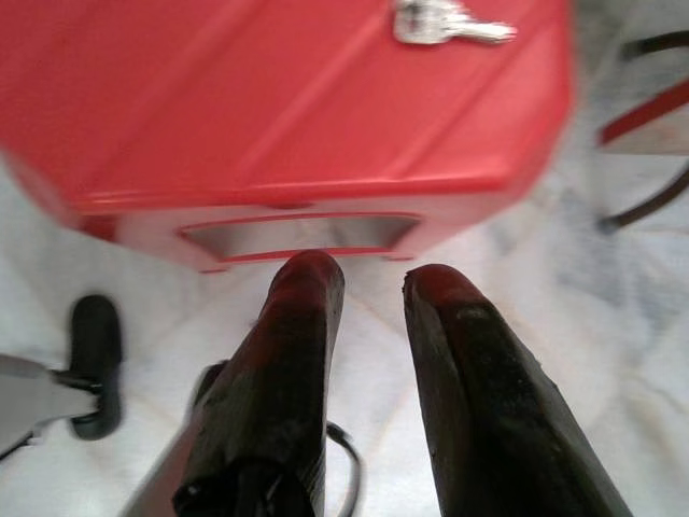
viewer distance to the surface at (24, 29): 194 millimetres
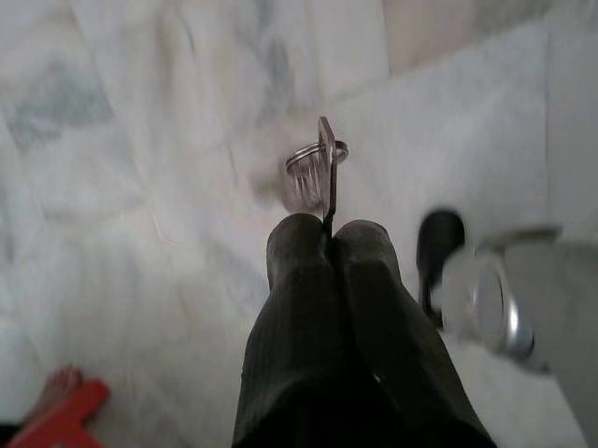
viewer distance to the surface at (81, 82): 770 millimetres
